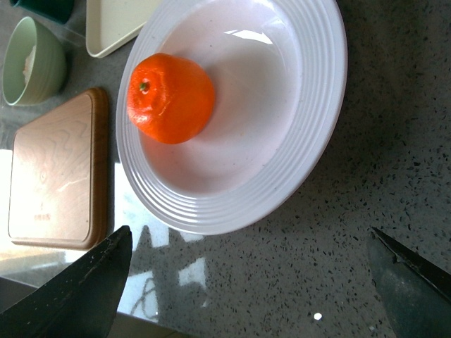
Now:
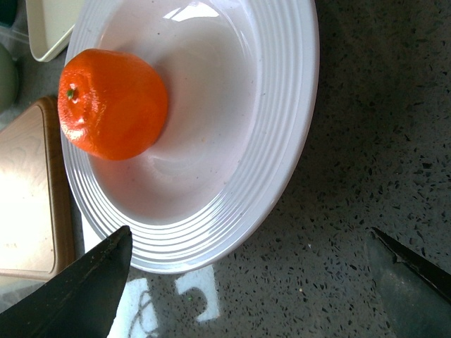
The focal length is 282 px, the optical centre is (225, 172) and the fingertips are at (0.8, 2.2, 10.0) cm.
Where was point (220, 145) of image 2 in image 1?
[256, 139]
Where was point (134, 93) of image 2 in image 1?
[194, 90]
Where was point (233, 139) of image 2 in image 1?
[268, 135]
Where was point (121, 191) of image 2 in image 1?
[166, 169]
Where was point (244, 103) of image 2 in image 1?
[280, 107]
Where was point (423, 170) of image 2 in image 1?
[413, 167]
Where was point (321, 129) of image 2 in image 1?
[340, 132]
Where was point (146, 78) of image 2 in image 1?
[203, 80]
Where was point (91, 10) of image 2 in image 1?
[158, 21]
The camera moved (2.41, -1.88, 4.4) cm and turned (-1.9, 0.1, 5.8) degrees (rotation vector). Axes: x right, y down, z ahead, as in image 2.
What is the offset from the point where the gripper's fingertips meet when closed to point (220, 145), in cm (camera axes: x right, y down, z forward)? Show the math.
Same point in image 1: (256, 139)
Lens distortion: small
Without the rotation = (256, 139) rotated by (1.9, -0.1, -5.8) degrees = (252, 127)
Shift in x = 252 − 220 = 32 px
Pixels from centre = 252 − 225 = 27 px
Depth = (focal length × move right − pixels from centre × move ahead) / shift = (282 × 2.41 − 27 × 4.4) / 32 = (679.62 − 118.8) / 32 = 560.82 / 32 = 17.5 cm
Right of the camera = (x − centre x) × depth / focal length = (220 − 225) × 17.5 / 282 = -0.3 cm
Down from the camera = (y − centre y) × depth / focal length = (145 − 172) × 17.5 / 282 = -1.7 cm
Offset = (right, down, depth) − fingertips = (-0.3, -1.7, 17.5) − (0.8, 2.2, 10.0) = (-1.1, -3.9, 7.5) cm
Is that point where the fingertips would close? no
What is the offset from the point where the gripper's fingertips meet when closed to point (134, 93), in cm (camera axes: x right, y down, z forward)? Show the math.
Same point in image 1: (194, 90)
Lens distortion: small
Without the rotation = (194, 90) rotated by (1.9, -0.1, -5.8) degrees = (184, 83)
Shift in x = 184 − 134 = 50 px
Pixels from centre = 184 − 225 = -41 px
Depth = (focal length × move right − pixels from centre × move ahead) / shift = (282 × 2.41 − (-41) × 4.4) / 50 = (679.62 − (-180.4)) / 50 = 860.02 / 50 = 17.2 cm
Right of the camera = (x − centre x) × depth / focal length = (134 − 225) × 17.2 / 282 = -5.6 cm
Down from the camera = (y − centre y) × depth / focal length = (93 − 172) × 17.2 / 282 = -4.8 cm
Offset = (right, down, depth) − fingertips = (-5.6, -4.8, 17.2) − (0.8, 2.2, 10.0) = (-6.4, -7.0, 7.2) cm
Is that point where the fingertips would close? no
